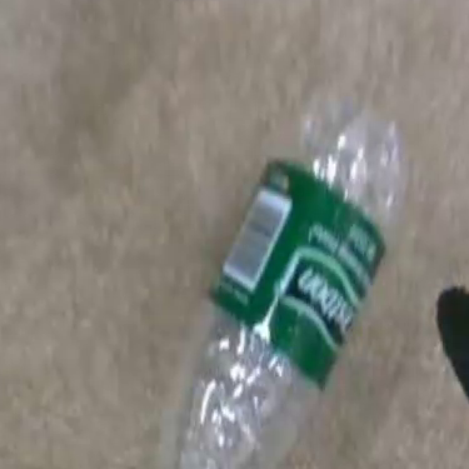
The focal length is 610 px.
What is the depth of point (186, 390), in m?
0.27
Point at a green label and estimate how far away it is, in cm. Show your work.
Location: (303, 260)
Endpoints: (235, 241), (362, 300)
Apparent size = √((362 − 235)² + (300 − 241)²) = 140 px
Actual size ≈ 5.6 cm
Depth = focal length × actual size / apparent size = 610 × 5.6 / 140 = 24.4 cm
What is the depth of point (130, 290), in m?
0.32
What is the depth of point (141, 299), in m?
0.32
